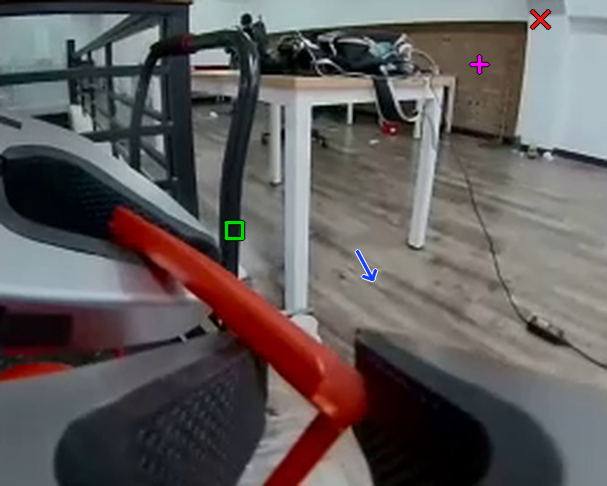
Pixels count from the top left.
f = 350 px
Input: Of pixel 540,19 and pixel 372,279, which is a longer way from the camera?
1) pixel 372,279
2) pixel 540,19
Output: 2
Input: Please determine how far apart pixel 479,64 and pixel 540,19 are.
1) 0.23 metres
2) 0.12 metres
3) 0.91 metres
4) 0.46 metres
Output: 3
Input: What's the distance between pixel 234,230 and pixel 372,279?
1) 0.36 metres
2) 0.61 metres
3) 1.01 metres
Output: 3
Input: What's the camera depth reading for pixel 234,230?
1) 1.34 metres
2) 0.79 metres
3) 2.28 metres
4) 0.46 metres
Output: 4
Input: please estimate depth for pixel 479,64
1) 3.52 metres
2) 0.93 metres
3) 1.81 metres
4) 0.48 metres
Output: 1
